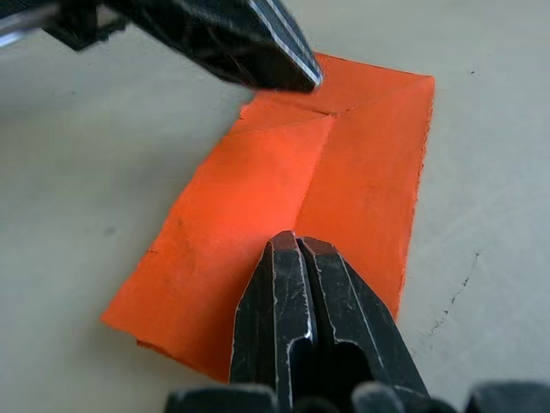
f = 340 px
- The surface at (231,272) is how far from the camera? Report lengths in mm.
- roughly 97 millimeters
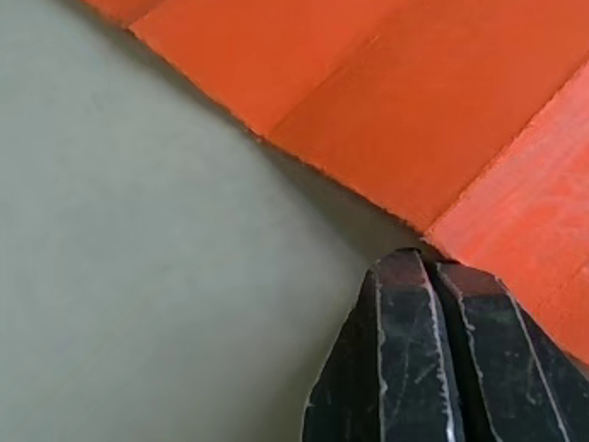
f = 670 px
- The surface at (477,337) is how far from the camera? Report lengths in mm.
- roughly 69 millimeters
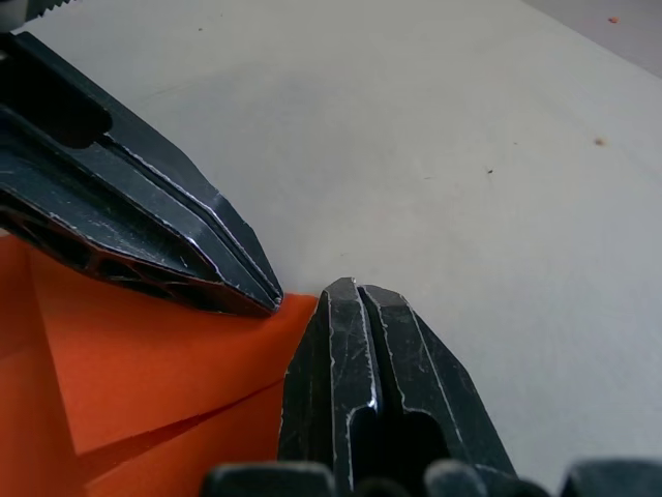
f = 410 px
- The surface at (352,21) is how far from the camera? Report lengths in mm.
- roughly 179 millimeters
